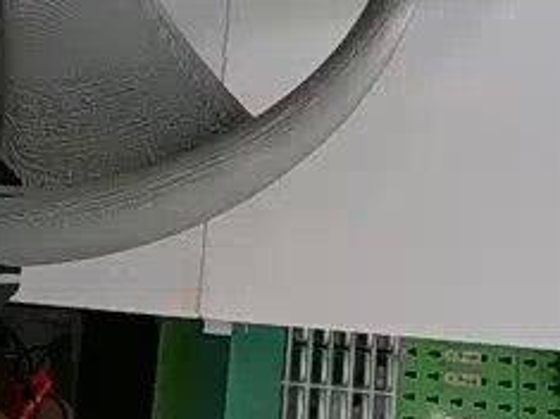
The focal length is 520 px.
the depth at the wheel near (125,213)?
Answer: 4.8 inches
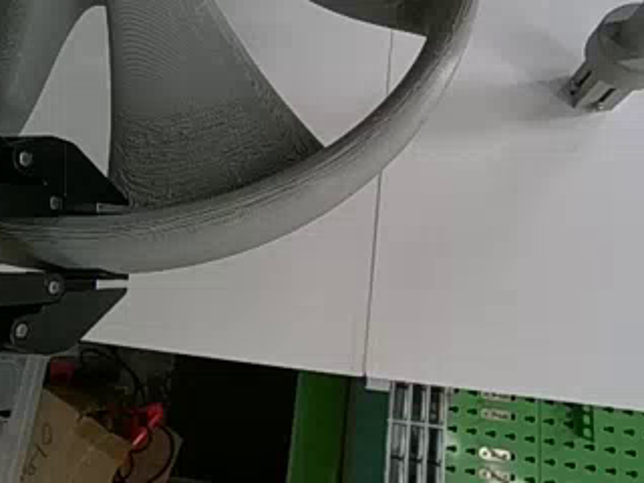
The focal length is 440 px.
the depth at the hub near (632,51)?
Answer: 13.8 inches
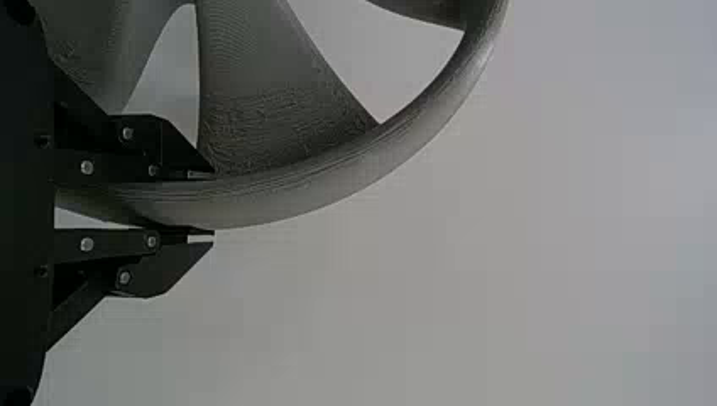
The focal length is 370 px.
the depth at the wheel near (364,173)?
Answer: 5.2 inches
